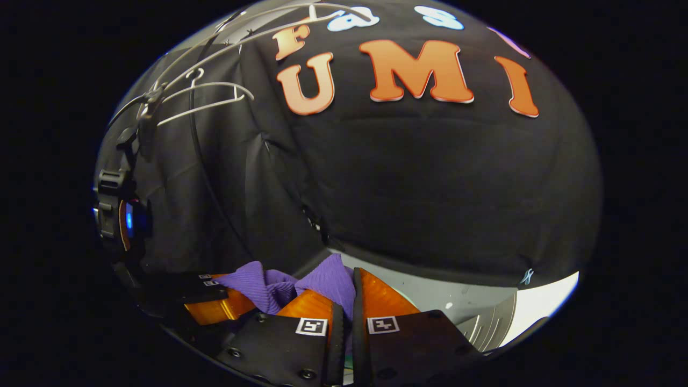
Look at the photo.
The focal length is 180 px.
Can you tell how far point (420, 149) is from the camera? Tell me briefly. Point (420, 149) appears at a camera distance of 588 mm.
Could you estimate how far point (415, 178) is from the camera? Tell me briefly. Looking through the camera, point (415, 178) is about 667 mm away.
Quick one: depth of point (410, 105)? Tell me briefly. The picture puts point (410, 105) at a depth of 500 mm.
Looking at this photo, is point (463, 236) or point (325, 230) farther from where the picture was taken? Answer in a sentence. As for point (463, 236) and point (325, 230), the farther away is point (325, 230).
Are the camera and point (464, 159) less than 1000 mm apart? Yes.
Judge whether point (425, 250) lies more than 400 mm away from the camera. Yes.
